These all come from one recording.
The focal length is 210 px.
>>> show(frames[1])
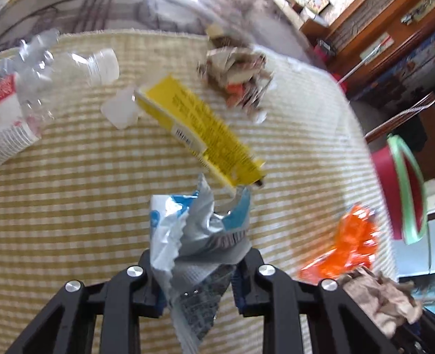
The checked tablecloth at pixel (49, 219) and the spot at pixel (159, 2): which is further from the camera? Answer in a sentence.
Of the checked tablecloth at pixel (49, 219) and the spot at pixel (159, 2), the one farther from the camera is the spot at pixel (159, 2).

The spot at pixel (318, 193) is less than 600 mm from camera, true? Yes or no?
Yes.

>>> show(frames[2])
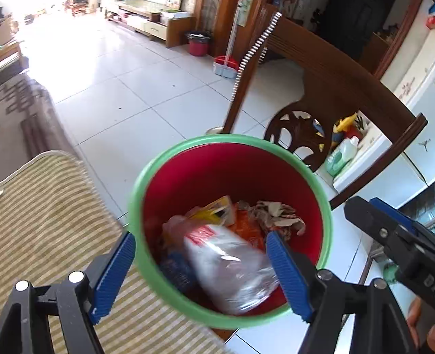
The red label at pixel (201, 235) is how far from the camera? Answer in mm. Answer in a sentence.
In this image, the depth of the red label at pixel (201, 235) is roughly 214 mm.

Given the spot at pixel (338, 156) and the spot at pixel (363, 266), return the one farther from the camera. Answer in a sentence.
Checking the spot at pixel (338, 156) against the spot at pixel (363, 266), the farther from the camera turns out to be the spot at pixel (338, 156).

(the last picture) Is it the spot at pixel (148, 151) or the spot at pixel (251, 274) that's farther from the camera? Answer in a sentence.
In terms of distance to the camera, between the spot at pixel (148, 151) and the spot at pixel (251, 274) the larger belongs to the spot at pixel (148, 151).

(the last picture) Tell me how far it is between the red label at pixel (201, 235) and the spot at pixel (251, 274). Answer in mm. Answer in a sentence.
Between the red label at pixel (201, 235) and the spot at pixel (251, 274), the distance is 69 mm.

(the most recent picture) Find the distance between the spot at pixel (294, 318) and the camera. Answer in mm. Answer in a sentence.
The image puts the spot at pixel (294, 318) at a depth of 834 mm.

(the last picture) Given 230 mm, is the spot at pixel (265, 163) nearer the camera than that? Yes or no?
No.

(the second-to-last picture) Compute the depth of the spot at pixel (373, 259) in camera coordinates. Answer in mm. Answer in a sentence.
Along the camera's viewing axis, the spot at pixel (373, 259) is 175 mm out.

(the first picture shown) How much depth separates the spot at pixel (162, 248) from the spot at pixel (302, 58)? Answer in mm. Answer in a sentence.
The extra depth of the spot at pixel (302, 58) over the spot at pixel (162, 248) is 258 mm.

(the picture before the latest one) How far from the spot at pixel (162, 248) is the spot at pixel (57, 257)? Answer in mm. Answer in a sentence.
The actual distance between the spot at pixel (57, 257) and the spot at pixel (162, 248) is close to 111 mm.

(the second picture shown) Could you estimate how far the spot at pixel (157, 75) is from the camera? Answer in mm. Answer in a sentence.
Along the camera's viewing axis, the spot at pixel (157, 75) is 1667 mm out.

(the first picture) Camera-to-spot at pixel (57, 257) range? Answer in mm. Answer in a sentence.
Along the camera's viewing axis, the spot at pixel (57, 257) is 115 mm out.

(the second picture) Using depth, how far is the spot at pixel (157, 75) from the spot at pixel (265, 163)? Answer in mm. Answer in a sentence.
distance from the spot at pixel (157, 75) to the spot at pixel (265, 163) is roughly 1736 mm

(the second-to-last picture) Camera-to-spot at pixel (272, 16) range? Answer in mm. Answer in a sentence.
The distance from the camera to the spot at pixel (272, 16) is 373 mm.

